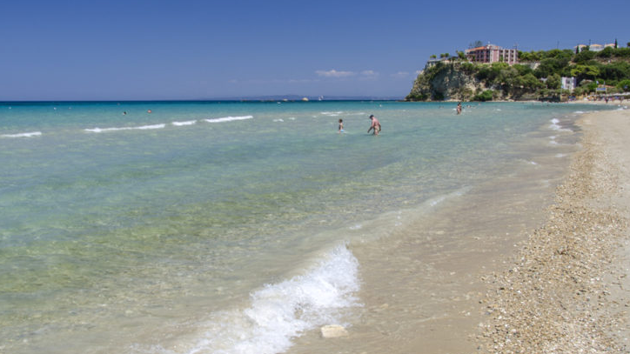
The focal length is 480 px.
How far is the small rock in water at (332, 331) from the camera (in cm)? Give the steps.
Edge pixels: (320, 333), (347, 331)
Physical span ≈ 31.0 cm
Span in the image = √((347 − 320)² + (333 − 331)²) = 27 px
Depth = focal length × physical span / span in the image = 480 × 31.0 / 27 = 551.1 cm
